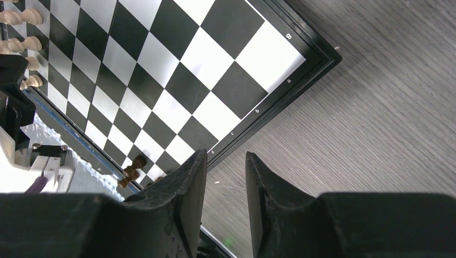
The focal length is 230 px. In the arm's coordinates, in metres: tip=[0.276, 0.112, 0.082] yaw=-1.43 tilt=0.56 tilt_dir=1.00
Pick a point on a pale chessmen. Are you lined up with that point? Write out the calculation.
Pale chessmen: at (12, 18)
Where the gripper would land: (253, 121)
Gap right in the image ≈ -0.292 m
Gap up in the image ≈ 0.066 m
Image right, in the arm's axes = (cos(yaw), sin(yaw)) = (cos(-1.43), sin(-1.43)) = (0.140, -0.990)
Image up, in the arm's axes = (-sin(yaw), cos(yaw)) = (0.990, 0.140)
Move = gap right × image right + gap up × image up = -0.292 × (0.140, -0.990) + 0.066 × (0.990, 0.140) = (0.024, 0.298) m
Target = tip + move = (0.276, 0.112) + (0.024, 0.298) = (0.300, 0.410) m
Distance to move = √(0.024² + 0.298²) = 0.299 m
Lined up (within 0.02 m)? 0.299 ≥ 0.02, so no
